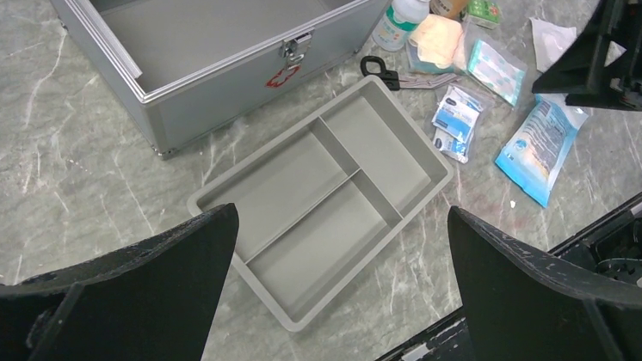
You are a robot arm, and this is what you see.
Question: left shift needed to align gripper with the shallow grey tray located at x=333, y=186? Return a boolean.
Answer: True

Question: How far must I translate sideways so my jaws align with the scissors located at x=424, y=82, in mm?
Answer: Right: 90 millimeters.

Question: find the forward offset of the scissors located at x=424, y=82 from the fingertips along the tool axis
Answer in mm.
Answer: 302 millimeters.

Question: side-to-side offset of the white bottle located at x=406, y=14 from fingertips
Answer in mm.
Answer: Right: 59 millimeters.

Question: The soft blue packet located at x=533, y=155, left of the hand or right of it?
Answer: Right.

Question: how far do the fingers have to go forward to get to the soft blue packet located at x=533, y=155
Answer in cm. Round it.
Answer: 25 centimeters.

